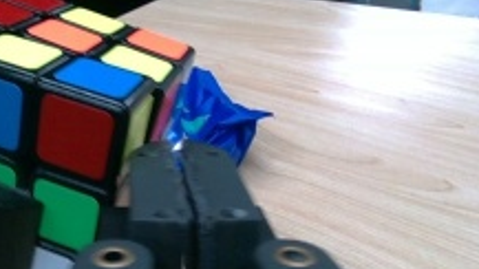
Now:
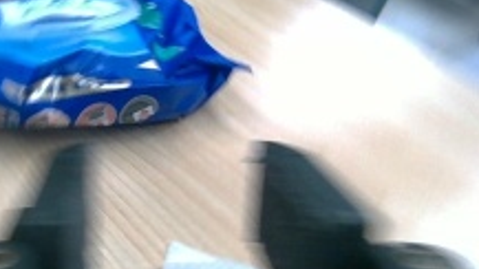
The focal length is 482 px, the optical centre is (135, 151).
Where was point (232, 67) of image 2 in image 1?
[256, 118]
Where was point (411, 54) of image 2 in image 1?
[446, 22]
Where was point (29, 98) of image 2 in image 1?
hidden
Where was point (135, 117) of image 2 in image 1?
hidden
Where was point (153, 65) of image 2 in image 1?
[182, 144]
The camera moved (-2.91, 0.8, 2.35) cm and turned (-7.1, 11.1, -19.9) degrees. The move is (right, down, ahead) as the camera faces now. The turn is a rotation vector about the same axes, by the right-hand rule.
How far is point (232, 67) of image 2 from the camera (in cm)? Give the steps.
Same point in image 1: (256, 118)
Lens distortion: small
Without the rotation = (256, 118) rotated by (7.1, -11.1, 19.9) degrees = (177, 87)
Shift in x = 177 - 232 = -55 px
Pixels from centre = 177 - 135 = 42 px
Depth = (focal length · move right - pixels from centre · move ahead) / shift = (482 · (-2.91) - 42 · 2.35) / (-55) = (-1402.62 - 98.7) / (-55) = -1501.32 / (-55) = 27.3 cm
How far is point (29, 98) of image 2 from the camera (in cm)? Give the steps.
Same point in image 1: hidden, so can't triangulate
Depth by eye ≈ 21.6 cm
